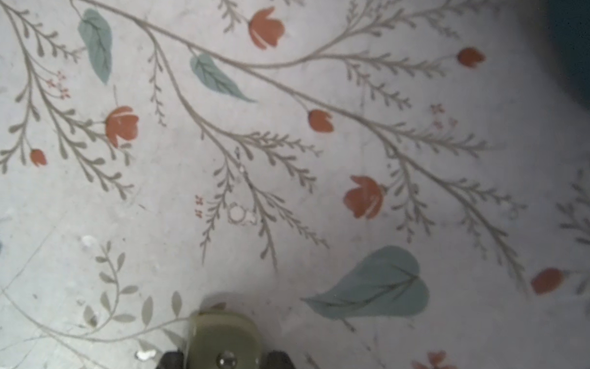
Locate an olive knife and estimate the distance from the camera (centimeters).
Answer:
(224, 341), 8.8 centimeters

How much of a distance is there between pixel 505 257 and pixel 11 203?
153mm

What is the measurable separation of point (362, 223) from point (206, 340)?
0.055m

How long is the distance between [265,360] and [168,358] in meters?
0.030

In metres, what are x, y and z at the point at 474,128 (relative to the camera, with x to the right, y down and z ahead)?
(0.049, -0.015, 0.107)

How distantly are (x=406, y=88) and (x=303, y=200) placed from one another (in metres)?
0.043

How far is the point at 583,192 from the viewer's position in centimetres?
10.9

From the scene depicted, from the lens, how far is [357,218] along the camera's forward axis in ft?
0.338

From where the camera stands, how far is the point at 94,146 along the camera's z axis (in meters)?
0.096

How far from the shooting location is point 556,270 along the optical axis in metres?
0.108

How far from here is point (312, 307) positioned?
10.1 cm

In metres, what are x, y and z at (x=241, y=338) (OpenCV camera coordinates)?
(-0.015, 0.040, 0.089)

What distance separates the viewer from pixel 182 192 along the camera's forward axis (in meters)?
0.098

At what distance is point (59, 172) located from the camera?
0.094 m

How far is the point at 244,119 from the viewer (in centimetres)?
10.0
